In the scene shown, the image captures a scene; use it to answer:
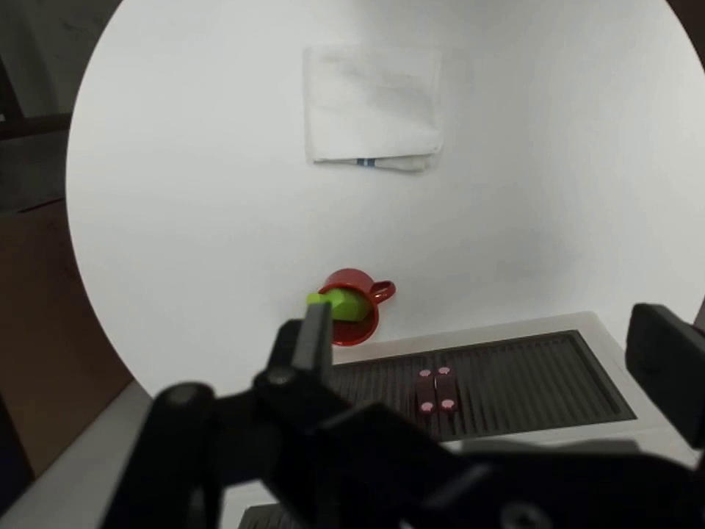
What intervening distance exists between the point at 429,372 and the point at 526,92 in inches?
14.88

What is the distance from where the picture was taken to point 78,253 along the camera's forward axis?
32.53 inches

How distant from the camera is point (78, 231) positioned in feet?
2.673

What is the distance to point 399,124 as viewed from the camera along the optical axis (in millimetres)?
690

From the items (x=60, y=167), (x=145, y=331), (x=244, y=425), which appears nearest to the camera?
(x=244, y=425)

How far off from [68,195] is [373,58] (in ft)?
1.571

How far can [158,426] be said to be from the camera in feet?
0.331

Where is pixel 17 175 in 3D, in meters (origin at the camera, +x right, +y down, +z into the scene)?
(-1.118, -0.299, 1.864)

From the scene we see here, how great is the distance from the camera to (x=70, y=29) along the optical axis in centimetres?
161.8

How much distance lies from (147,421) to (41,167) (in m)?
2.031

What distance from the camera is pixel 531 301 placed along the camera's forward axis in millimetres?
751

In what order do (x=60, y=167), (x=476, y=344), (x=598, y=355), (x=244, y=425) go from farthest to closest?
(x=60, y=167) > (x=476, y=344) > (x=598, y=355) > (x=244, y=425)

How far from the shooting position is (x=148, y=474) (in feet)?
0.293

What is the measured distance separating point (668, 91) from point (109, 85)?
0.722 meters

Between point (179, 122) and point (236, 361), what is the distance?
362 millimetres

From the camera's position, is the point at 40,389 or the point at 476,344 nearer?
the point at 476,344

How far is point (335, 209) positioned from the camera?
29.62 inches

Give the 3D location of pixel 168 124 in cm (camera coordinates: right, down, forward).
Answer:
(-25.0, -19.1, 74.9)

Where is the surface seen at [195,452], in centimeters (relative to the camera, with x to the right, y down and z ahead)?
(-2.7, 3.2, 9.4)

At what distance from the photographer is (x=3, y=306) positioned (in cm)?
126.0

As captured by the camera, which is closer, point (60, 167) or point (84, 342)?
point (84, 342)

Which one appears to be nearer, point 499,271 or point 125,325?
point 499,271

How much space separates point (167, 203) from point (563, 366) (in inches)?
22.74
